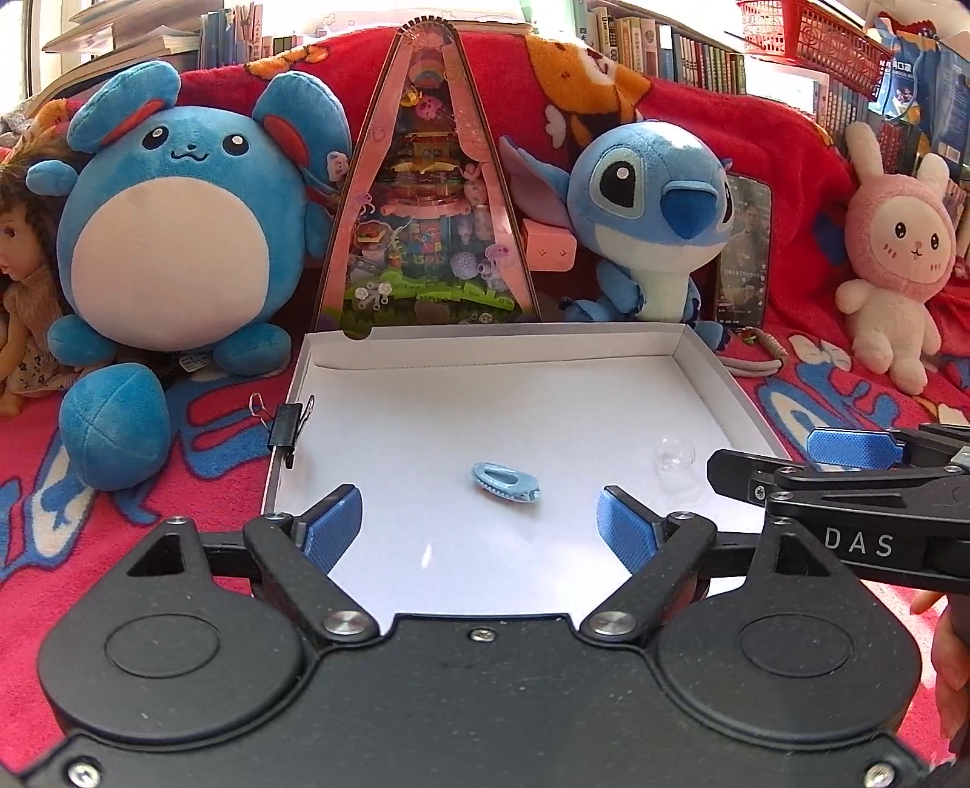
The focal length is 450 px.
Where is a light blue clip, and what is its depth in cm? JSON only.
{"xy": [513, 485], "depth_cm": 23.9}
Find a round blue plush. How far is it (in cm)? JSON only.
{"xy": [116, 428], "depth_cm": 19.3}
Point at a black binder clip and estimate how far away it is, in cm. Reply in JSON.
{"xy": [284, 428], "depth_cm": 22.9}
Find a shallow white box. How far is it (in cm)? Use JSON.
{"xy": [574, 406], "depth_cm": 30.8}
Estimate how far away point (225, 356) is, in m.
0.298
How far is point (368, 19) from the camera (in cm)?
42.1
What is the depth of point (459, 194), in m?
0.294
